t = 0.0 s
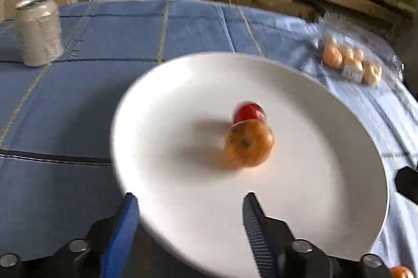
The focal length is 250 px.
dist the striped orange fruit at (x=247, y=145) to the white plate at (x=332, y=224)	0.102m
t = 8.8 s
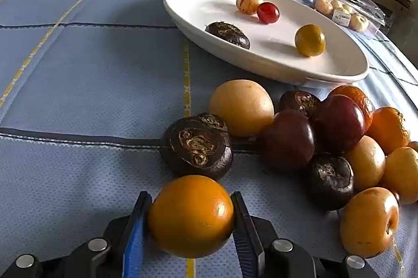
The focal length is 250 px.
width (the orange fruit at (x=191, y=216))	0.035m
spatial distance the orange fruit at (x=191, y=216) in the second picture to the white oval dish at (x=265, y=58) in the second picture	0.133m
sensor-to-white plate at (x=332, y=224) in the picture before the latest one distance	0.176m
